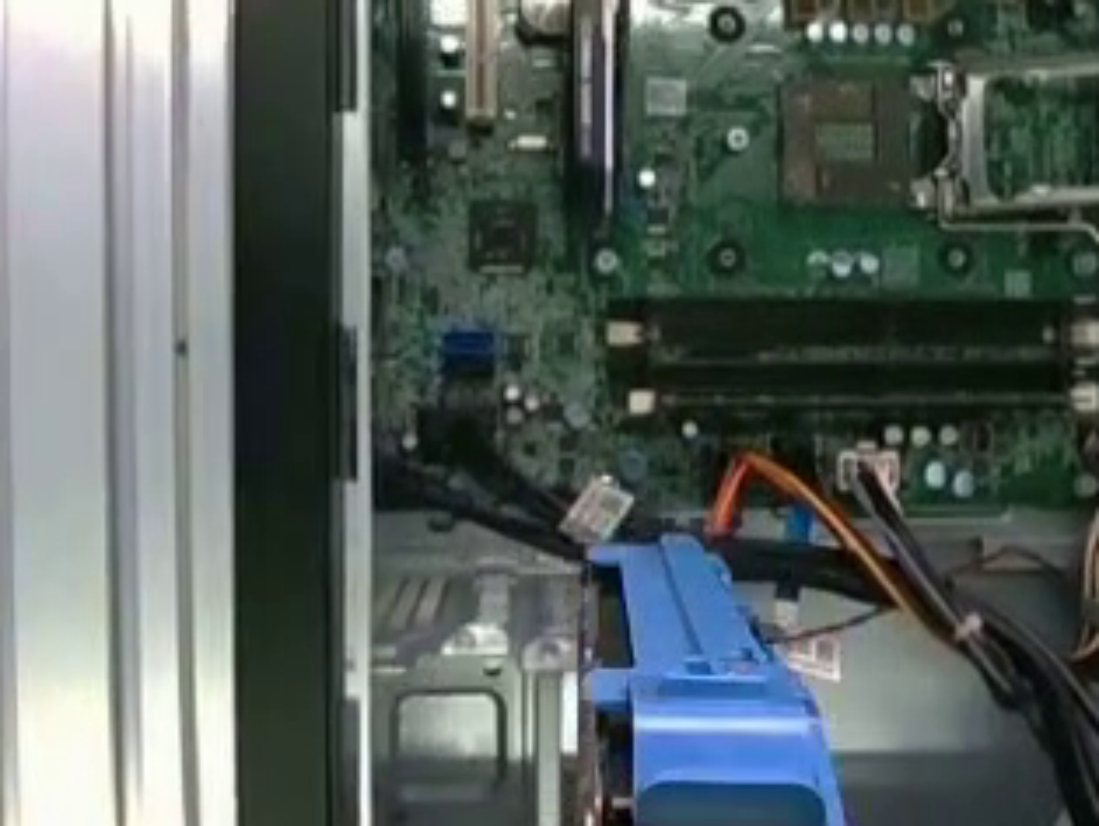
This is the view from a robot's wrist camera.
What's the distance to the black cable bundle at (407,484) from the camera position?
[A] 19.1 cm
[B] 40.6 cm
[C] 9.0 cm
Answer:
B
